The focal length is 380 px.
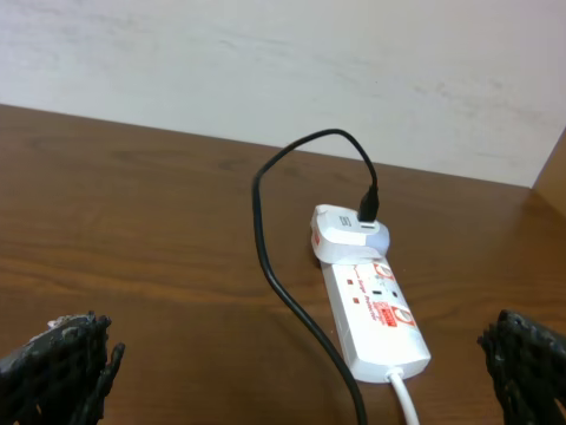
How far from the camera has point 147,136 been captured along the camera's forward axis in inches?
22.23

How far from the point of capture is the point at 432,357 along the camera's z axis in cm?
30.7

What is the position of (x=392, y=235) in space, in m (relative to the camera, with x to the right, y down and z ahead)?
(0.130, 0.027, 0.453)

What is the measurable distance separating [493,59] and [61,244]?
610 mm

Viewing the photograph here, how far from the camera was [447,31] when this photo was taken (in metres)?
0.535

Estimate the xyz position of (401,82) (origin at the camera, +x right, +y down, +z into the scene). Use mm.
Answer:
(178, -196, 571)

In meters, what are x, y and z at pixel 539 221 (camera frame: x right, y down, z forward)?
(0.381, 0.013, 0.558)

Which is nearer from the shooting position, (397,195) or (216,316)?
(216,316)

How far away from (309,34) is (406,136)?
22.4 cm

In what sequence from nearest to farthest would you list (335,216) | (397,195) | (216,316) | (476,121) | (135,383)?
(135,383) → (216,316) → (335,216) → (397,195) → (476,121)

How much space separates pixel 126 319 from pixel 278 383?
121mm

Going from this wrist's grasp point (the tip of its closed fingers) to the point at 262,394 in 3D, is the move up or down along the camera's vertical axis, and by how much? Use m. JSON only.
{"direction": "down", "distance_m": 0.086}

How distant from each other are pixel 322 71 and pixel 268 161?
0.153 meters

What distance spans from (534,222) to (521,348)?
0.571 metres

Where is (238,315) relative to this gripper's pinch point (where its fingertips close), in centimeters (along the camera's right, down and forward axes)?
(-3.7, 4.8, 21.2)

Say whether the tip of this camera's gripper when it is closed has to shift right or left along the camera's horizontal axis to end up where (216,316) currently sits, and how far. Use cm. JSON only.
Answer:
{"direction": "left", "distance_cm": 5.4}

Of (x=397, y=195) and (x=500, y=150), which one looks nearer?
(x=397, y=195)

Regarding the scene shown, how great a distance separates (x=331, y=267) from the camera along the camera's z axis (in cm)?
34.4

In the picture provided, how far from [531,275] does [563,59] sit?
0.359 m

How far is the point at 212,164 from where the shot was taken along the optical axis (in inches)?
20.61

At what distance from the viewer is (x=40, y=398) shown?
0.069 metres

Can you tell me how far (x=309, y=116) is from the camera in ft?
1.947

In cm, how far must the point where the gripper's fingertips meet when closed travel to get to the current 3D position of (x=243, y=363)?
19.2

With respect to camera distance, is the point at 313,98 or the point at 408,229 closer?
the point at 408,229

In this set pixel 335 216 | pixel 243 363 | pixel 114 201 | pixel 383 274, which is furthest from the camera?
pixel 114 201

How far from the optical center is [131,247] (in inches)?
13.91

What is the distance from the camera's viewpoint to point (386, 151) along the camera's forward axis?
0.633m
